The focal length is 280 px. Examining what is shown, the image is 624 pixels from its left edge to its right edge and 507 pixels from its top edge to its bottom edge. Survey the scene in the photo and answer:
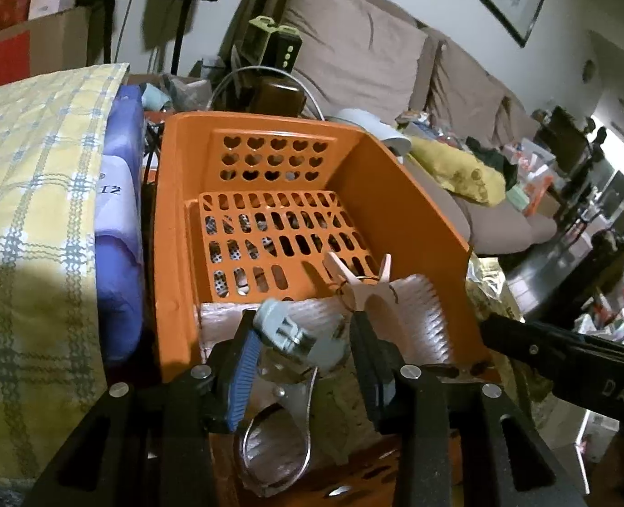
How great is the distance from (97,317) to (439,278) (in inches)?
9.62

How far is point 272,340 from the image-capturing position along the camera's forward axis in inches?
4.34

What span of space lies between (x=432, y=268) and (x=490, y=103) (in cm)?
136.1

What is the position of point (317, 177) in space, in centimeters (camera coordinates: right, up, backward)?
(0.8, 9.5, -34.1)

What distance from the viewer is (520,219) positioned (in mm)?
922

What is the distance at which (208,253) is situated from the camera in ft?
0.766

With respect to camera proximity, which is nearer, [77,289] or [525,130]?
[77,289]

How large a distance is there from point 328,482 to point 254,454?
5.0cm

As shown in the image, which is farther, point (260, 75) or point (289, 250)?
point (260, 75)

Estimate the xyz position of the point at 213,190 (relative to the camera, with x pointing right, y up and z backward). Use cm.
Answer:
(-10.8, 6.9, -29.1)

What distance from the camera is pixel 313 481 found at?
0.409 ft

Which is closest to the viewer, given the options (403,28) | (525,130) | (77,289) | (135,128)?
(77,289)

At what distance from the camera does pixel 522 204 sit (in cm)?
95.8

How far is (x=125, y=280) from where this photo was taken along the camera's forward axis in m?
0.101

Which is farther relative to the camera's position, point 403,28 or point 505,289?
point 403,28

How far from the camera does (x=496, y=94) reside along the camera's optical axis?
1040mm

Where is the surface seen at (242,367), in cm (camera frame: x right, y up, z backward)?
(-2.2, -3.7, -8.3)

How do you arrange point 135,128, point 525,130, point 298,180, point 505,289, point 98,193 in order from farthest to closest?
point 525,130
point 298,180
point 135,128
point 505,289
point 98,193

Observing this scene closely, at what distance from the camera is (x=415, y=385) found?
7.1 centimetres

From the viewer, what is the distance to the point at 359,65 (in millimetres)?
694

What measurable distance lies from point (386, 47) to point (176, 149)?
2.853 feet

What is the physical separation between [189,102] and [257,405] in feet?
1.955

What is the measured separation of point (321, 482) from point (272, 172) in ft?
1.004
